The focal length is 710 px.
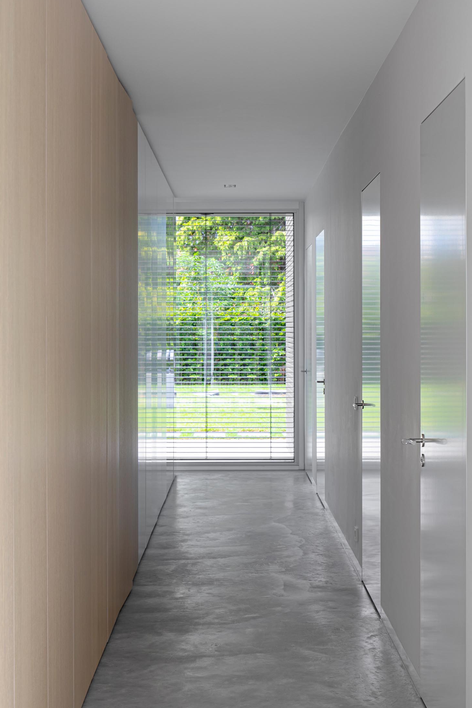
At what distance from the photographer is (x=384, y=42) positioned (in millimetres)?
3418

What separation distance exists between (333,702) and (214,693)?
485 mm

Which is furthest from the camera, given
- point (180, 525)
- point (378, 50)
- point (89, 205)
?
point (180, 525)

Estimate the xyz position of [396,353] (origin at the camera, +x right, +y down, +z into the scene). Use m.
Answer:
(0.75, 0.00, 3.34)

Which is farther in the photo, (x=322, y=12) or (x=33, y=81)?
(x=322, y=12)

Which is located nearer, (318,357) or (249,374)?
(318,357)

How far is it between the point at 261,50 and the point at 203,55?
0.95 ft

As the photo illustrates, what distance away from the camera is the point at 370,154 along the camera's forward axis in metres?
4.01

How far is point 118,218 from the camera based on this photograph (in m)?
3.70

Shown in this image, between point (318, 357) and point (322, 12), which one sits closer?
point (322, 12)

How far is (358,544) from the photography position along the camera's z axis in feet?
14.6

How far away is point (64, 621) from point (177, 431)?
5.62m

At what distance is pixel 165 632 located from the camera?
3505 mm

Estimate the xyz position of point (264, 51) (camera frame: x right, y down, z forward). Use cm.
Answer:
(14, -147, 353)

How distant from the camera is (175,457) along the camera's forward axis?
8018 millimetres

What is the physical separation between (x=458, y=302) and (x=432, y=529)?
2.94 feet

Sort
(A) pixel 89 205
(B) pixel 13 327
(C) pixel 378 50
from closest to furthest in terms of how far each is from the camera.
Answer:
(B) pixel 13 327 < (A) pixel 89 205 < (C) pixel 378 50

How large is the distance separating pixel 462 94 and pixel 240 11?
3.81ft

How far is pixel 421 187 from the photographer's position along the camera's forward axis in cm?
289

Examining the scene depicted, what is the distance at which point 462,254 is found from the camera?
2.35 m

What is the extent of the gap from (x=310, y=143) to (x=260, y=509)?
3.02 meters

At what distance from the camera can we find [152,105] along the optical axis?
4398mm

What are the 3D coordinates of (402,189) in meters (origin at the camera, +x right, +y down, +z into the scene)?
(0.74, -0.73, 3.20)
